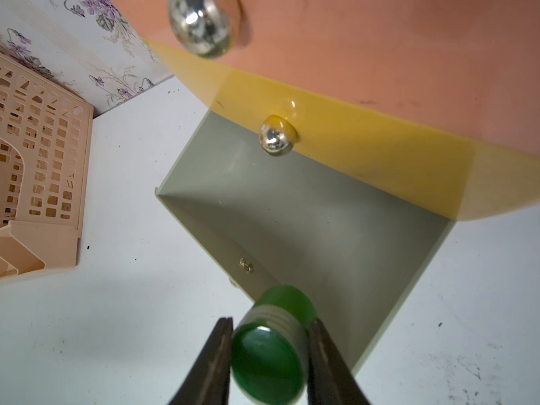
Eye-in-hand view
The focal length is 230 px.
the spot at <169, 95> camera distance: 389 mm
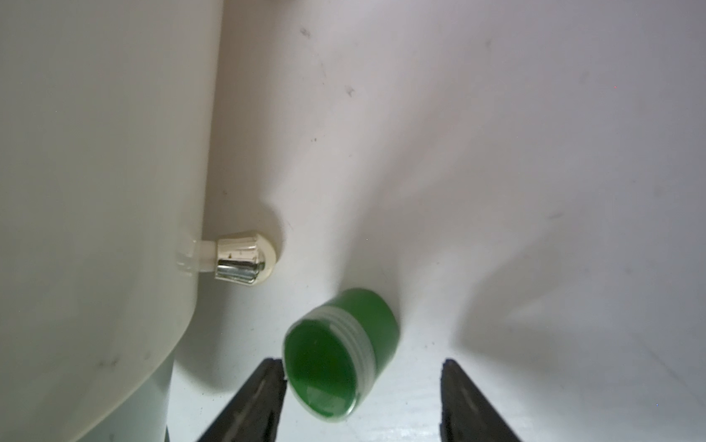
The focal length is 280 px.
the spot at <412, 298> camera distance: 112 mm
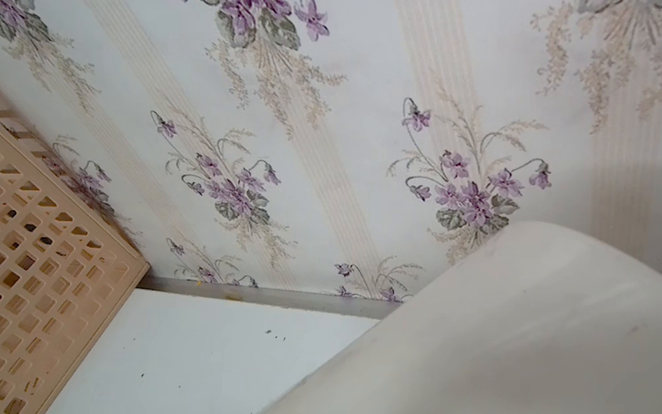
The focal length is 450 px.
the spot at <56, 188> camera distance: 541 mm
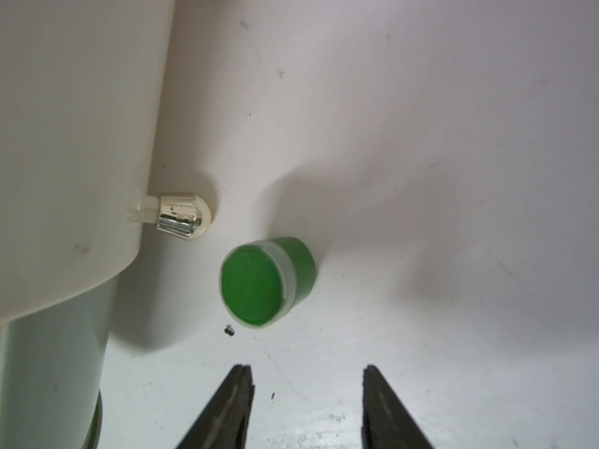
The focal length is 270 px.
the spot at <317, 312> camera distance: 132 mm
